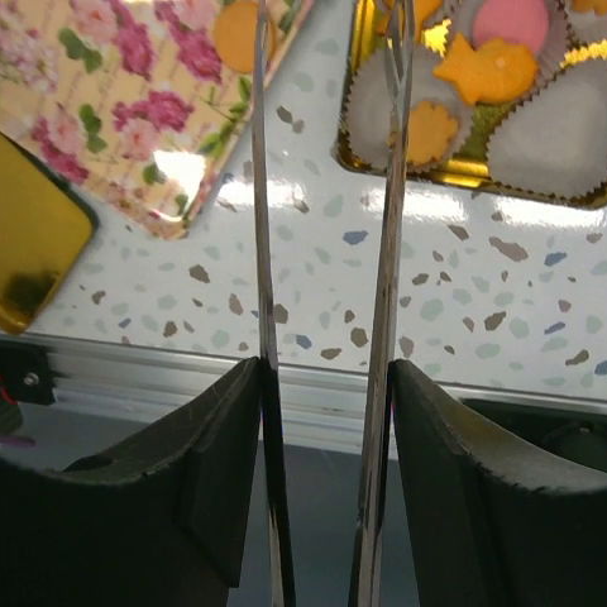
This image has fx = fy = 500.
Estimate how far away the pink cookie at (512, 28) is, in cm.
28.3
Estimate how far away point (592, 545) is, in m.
0.04
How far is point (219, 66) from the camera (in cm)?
34.5
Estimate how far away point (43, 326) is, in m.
0.49
